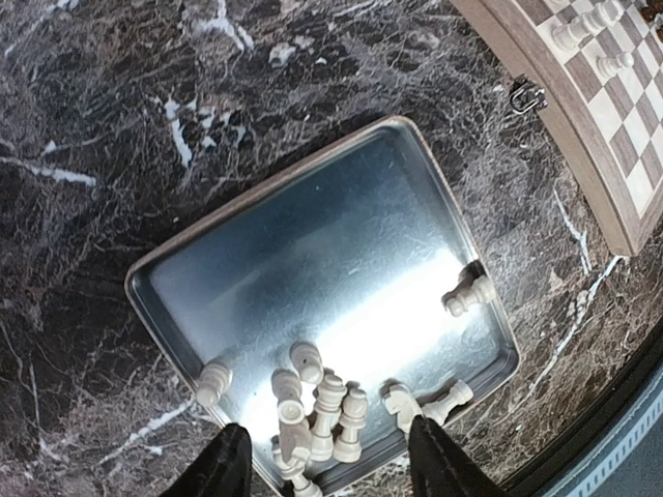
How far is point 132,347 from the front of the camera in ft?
0.560

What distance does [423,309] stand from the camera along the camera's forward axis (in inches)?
7.49

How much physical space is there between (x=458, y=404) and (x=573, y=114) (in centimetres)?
19.5

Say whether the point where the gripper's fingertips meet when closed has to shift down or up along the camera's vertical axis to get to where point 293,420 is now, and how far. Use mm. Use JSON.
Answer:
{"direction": "down", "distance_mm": 25}

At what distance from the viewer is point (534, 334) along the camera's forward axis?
204mm

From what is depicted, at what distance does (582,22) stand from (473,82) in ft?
0.284

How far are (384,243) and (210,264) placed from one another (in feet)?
0.297

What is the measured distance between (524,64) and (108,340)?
0.297 m

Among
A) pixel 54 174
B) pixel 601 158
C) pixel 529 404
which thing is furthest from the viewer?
pixel 529 404

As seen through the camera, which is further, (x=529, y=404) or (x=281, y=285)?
(x=529, y=404)

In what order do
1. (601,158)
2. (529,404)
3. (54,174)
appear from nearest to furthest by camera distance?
(54,174)
(601,158)
(529,404)

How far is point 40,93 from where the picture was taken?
0.509 feet

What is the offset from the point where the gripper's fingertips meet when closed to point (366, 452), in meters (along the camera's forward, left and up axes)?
(0.097, -0.024, -0.068)

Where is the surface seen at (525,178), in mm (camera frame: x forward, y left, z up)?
(198, -129, 45)

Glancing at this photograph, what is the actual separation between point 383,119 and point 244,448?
0.155 meters

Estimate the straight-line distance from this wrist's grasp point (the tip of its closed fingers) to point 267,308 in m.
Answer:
0.095

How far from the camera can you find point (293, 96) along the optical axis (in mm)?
177

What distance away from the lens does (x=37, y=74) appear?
0.154 meters

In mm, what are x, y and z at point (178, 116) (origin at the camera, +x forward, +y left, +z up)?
(169, 76, 70)

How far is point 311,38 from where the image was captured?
17.7 centimetres

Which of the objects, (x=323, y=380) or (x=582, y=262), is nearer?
(x=323, y=380)

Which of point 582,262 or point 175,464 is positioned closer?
point 175,464

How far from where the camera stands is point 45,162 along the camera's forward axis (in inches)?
6.24

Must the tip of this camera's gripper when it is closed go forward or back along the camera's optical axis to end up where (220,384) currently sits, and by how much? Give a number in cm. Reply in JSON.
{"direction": "forward", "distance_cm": 7.3}

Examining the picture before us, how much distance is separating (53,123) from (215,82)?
10.3 cm

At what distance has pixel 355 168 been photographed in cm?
17.9

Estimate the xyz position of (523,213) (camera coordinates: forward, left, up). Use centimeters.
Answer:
(19.9, -12.7, 2.2)
